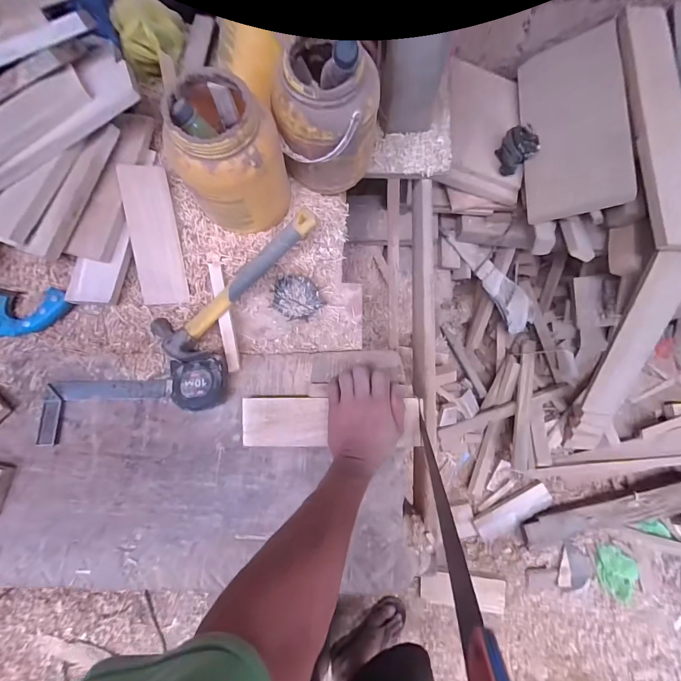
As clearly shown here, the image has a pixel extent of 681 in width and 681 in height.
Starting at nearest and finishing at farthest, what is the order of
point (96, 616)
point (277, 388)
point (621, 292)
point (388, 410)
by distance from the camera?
point (388, 410), point (277, 388), point (621, 292), point (96, 616)

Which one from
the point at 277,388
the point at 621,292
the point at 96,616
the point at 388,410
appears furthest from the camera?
the point at 96,616

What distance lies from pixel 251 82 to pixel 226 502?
25.62 inches

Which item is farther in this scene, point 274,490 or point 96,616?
point 96,616

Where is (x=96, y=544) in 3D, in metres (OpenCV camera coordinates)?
(-0.364, 0.305, 0.519)

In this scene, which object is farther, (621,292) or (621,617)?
(621,617)

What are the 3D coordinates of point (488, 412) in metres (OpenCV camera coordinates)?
(0.462, 0.225, 1.086)

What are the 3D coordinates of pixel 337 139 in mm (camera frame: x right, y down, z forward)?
(-4, -285, 491)

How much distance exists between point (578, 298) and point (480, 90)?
2.099 ft

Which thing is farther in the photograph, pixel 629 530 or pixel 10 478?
pixel 629 530

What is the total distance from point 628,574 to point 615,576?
40 millimetres

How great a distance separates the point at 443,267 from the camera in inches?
38.87

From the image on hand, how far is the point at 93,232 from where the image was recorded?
0.569m

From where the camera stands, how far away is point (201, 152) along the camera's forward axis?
1.446 ft

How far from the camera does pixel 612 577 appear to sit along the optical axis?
1.078 meters

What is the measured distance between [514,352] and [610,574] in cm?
73.2

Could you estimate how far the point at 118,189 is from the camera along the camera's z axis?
57.7cm

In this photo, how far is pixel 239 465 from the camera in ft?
1.774

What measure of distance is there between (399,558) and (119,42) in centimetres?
99.3

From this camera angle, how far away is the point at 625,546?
1.103 m

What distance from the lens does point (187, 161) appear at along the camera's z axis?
1.511 feet

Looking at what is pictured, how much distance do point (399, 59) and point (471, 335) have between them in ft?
2.818

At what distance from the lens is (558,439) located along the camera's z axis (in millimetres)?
1131
